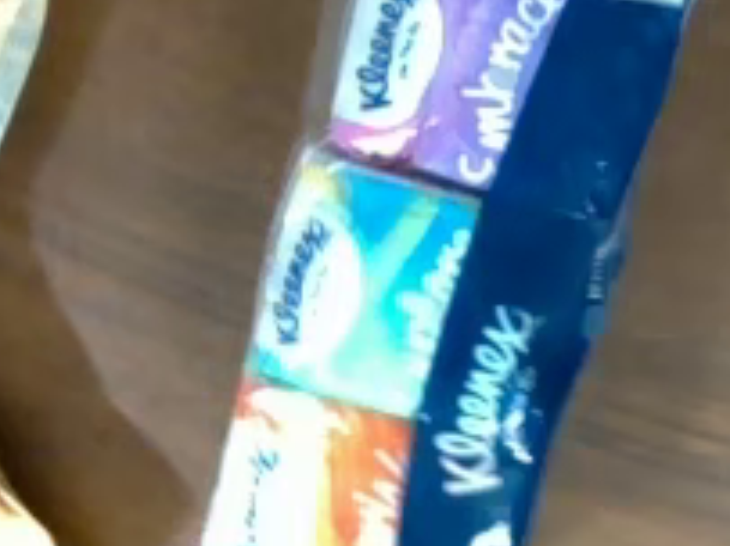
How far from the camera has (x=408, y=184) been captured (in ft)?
0.848

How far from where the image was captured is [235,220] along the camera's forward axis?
0.326 meters

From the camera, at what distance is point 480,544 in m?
0.269

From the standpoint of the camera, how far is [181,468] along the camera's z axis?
34.1cm

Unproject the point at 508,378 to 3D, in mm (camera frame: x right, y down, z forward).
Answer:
(32, 23, 259)

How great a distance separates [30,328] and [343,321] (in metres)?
0.116

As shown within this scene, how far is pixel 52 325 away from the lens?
34.1 centimetres

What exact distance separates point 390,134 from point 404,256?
27 millimetres

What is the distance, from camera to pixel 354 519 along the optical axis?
10.71 inches

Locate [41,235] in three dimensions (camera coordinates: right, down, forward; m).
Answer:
(-0.084, -0.010, 0.338)

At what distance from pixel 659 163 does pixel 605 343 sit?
5.1 centimetres

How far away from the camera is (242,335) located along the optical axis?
331 mm

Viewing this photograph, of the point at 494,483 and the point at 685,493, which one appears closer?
the point at 494,483

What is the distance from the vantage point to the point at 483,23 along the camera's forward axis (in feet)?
0.824

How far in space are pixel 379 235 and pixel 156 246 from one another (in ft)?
0.303

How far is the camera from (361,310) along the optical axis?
0.263 meters

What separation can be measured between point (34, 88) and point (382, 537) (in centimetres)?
15.4

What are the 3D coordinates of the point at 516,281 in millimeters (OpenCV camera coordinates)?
(34, 2, 257)
